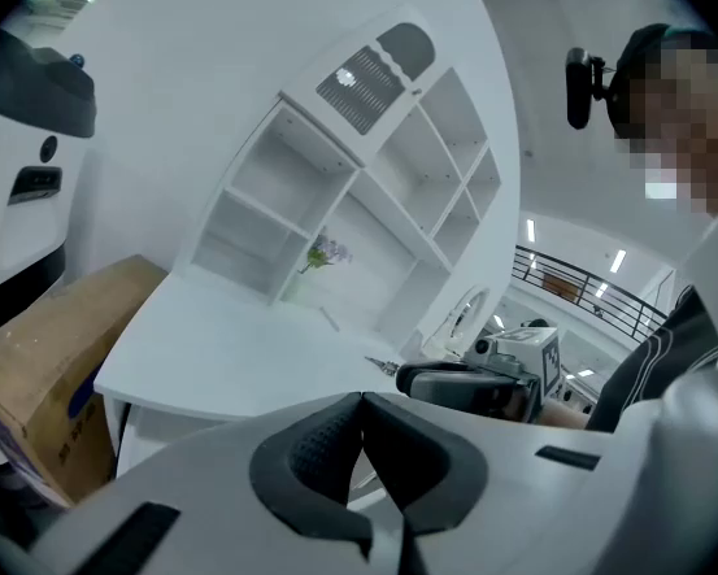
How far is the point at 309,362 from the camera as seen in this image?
18.03 inches

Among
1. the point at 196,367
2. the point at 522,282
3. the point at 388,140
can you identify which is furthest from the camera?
the point at 522,282

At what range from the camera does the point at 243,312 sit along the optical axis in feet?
1.56

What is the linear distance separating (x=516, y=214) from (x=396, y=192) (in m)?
1.79

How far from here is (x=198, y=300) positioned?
38.2cm

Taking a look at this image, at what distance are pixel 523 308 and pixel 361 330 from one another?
444.4cm

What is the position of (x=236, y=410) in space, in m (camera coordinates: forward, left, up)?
(0.218, 0.172, -0.171)

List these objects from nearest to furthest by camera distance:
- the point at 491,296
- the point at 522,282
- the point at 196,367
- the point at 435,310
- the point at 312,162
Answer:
the point at 196,367 < the point at 312,162 < the point at 435,310 < the point at 491,296 < the point at 522,282

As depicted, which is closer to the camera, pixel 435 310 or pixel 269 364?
pixel 269 364

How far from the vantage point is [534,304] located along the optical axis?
3359mm

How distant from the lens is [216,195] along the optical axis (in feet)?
1.27

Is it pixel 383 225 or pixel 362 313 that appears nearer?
pixel 383 225

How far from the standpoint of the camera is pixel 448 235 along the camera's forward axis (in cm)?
106.8

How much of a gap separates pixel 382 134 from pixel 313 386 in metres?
0.71

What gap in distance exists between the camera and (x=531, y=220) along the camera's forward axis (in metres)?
3.92

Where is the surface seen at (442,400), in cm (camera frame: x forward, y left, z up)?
(13.4, -6.6, -8.9)

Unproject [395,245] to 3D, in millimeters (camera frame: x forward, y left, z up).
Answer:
(1051, -198, 229)

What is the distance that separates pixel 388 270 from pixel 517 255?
458.9 cm

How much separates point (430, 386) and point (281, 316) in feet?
1.84

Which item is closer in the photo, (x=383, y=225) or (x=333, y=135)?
(x=333, y=135)

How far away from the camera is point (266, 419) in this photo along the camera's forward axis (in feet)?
0.21

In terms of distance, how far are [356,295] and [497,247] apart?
65.31 inches

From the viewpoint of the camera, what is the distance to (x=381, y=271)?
3.502ft
